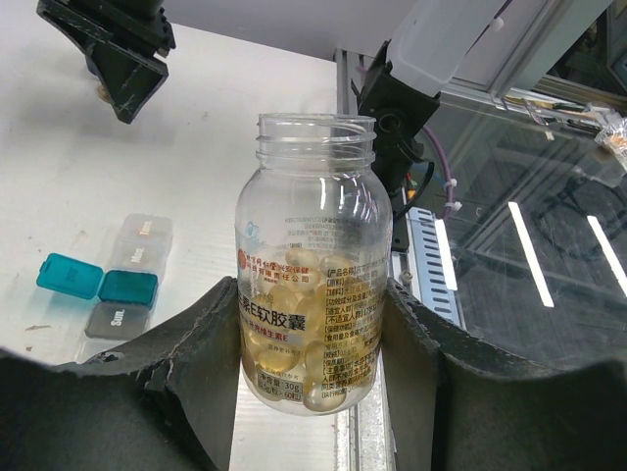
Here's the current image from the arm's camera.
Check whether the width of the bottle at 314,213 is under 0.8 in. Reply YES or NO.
NO
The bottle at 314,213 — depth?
About 10.3 cm
